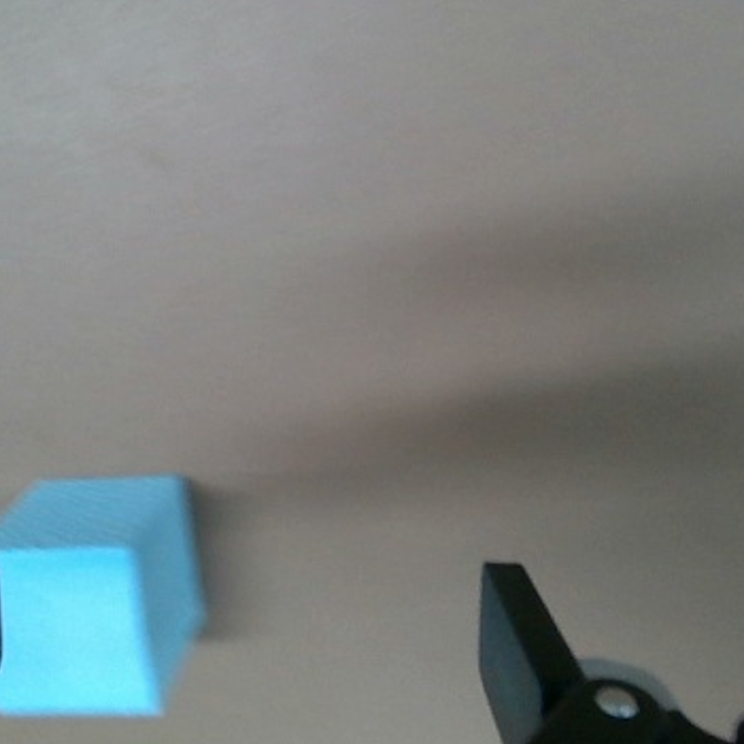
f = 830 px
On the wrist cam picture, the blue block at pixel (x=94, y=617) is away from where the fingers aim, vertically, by 56 millimeters down.
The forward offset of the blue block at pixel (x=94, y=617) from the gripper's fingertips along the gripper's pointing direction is 87 millimeters.
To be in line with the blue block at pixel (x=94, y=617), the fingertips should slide 53 millimeters left.
